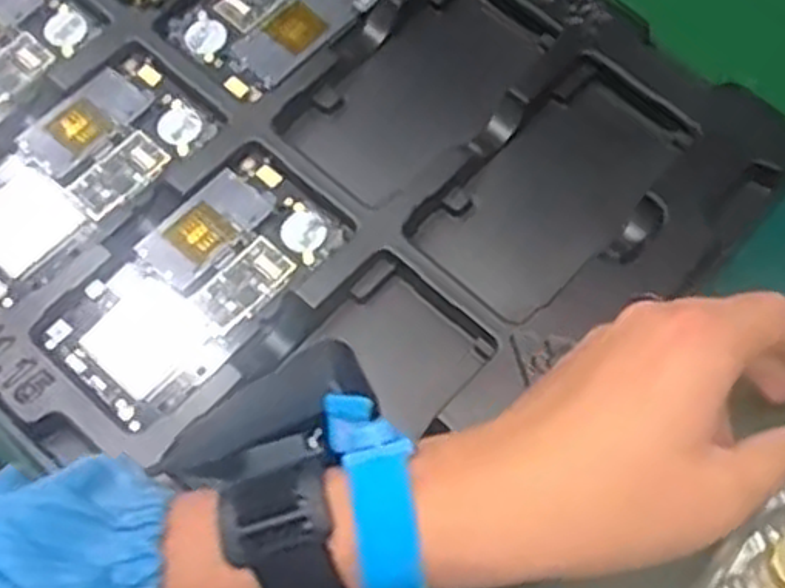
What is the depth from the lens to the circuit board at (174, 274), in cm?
42.3
